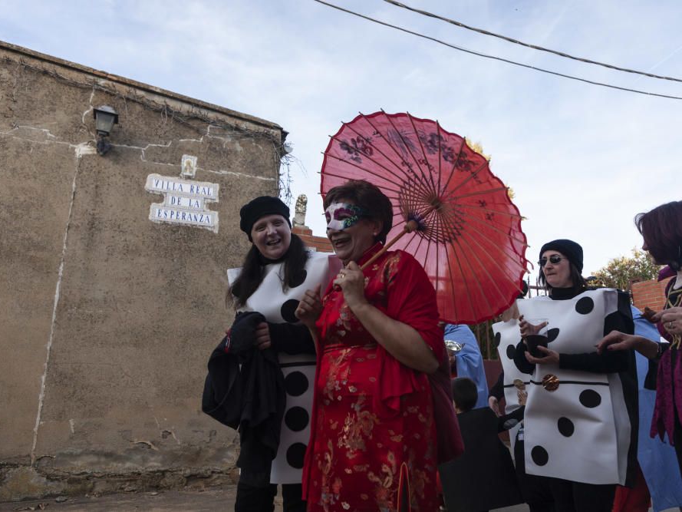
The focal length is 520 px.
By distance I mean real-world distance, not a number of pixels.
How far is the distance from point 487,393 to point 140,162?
14.3 ft

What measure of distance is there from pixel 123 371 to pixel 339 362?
4211 millimetres

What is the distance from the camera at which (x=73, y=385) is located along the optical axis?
5.09m

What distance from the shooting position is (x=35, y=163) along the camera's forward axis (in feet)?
17.7

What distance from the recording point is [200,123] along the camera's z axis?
20.2 ft

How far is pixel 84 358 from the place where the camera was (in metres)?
5.17

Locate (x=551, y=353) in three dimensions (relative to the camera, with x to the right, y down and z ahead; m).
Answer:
(1.08, 0.50, 2.65)

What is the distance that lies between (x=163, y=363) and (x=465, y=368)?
309cm

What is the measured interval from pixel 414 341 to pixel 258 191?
4.88m

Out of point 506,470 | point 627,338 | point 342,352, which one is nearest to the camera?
point 342,352

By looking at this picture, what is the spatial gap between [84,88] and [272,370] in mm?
4917

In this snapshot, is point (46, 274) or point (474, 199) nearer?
point (474, 199)

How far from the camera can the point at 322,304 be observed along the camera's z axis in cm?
200

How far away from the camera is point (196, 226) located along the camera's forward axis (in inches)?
230

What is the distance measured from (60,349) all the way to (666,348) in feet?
16.6

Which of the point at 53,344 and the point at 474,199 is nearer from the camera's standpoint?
the point at 474,199

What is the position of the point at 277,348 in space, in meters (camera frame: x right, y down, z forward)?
(-0.27, 0.40, 2.24)

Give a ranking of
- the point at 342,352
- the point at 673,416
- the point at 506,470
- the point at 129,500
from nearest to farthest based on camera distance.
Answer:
the point at 342,352
the point at 673,416
the point at 506,470
the point at 129,500

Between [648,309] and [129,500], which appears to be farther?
[129,500]

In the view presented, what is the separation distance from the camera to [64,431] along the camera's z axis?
501 centimetres

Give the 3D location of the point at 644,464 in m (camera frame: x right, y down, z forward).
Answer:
(1.96, 1.34, 3.31)

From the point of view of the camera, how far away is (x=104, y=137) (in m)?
5.63

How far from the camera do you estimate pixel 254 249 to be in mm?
2591
